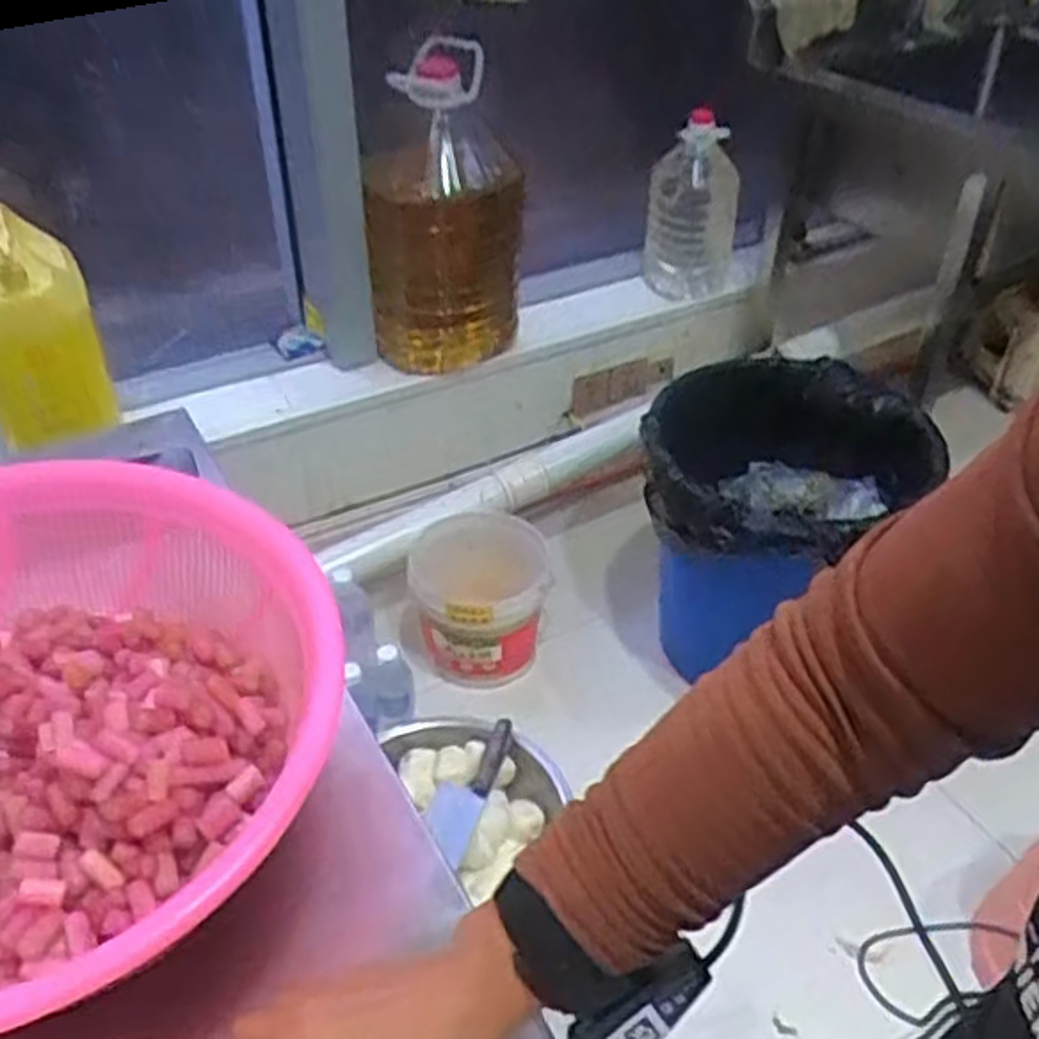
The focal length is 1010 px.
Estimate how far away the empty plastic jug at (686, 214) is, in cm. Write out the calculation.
Edge pixels: (703, 106), (682, 300)
Physical size ≈ 35.0 cm
Size in the image = sqrt((703 - 682)^2 + (300 - 106)^2) = 195 px
Distance = focal length * physical size / size in the image = 1010 * 35.0 / 195 = 181.3 cm
